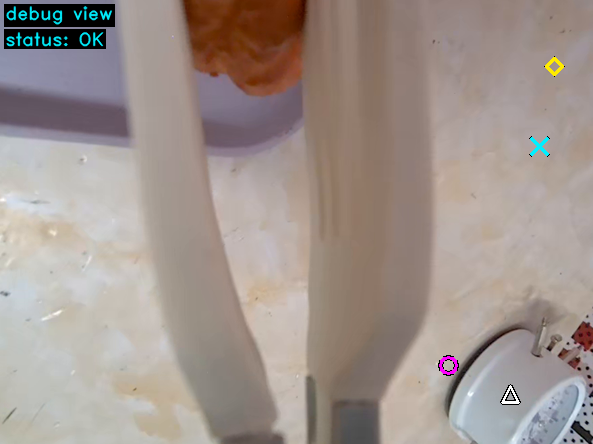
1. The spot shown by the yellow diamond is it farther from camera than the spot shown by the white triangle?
No.
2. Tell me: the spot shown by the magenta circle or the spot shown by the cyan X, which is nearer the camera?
It looks like the spot shown by the cyan X is nearer.
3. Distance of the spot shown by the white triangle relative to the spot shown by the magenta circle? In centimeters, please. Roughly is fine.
The distance is about 4 centimeters.
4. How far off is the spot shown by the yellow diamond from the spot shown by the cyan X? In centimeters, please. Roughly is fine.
It's about 4 centimeters.
